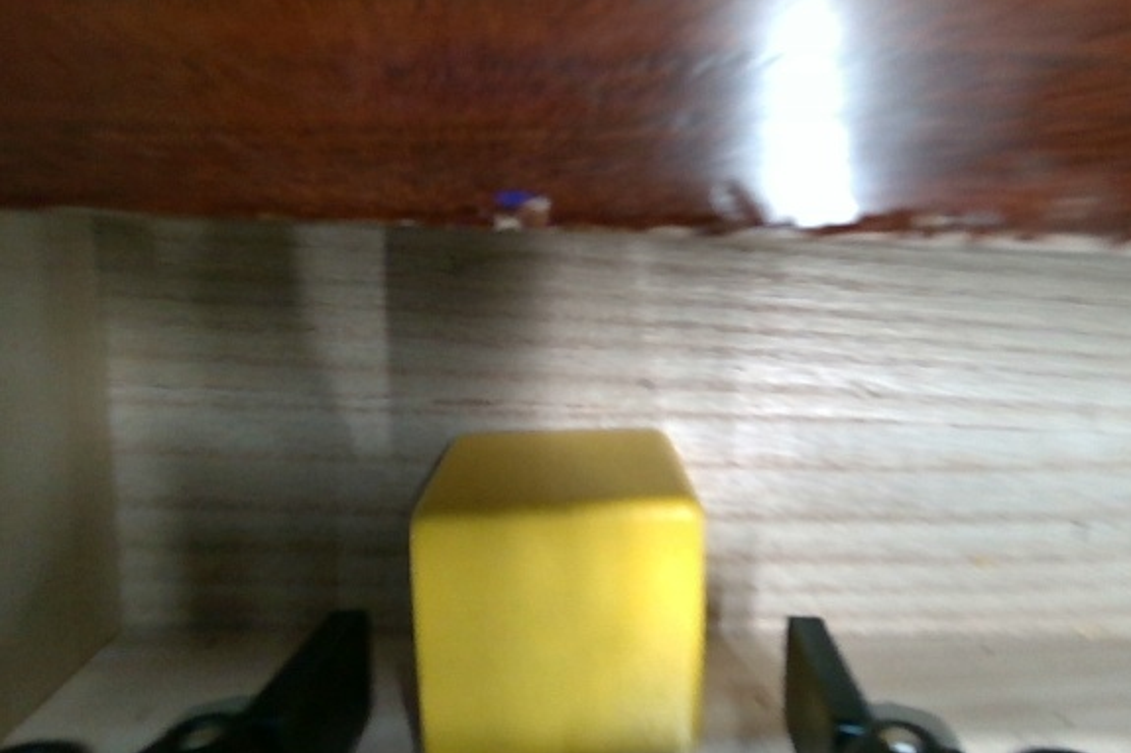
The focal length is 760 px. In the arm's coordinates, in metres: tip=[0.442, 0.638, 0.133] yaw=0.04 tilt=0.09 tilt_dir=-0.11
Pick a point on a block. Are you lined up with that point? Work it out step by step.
Block: at (555, 596)
Going straight down, the gripper lands at: (584, 639)
Error right in the picture ≈ -0.006 m
Error up in the picture ≈ 0.024 m
Picture right, in the arm's axes = (cos(yaw), sin(yaw)) = (cos(0.04), sin(0.04)) = (0.999, 0.040)
Picture up, in the arm's axes = (-sin(yaw), cos(yaw)) = (-0.040, 0.999)
Move = error right × picture right + error up × picture up = -0.006 × (0.999, 0.040) + 0.024 × (-0.040, 0.999) = (-0.007, 0.024) m
New position = tip + move = (0.442, 0.638) + (-0.007, 0.024) = (0.435, 0.662) m
Length of the move = √((-0.007)² + 0.024²) = 0.025 m
Lined up (within 0.02 m)? 0.025 ≥ 0.02, so no
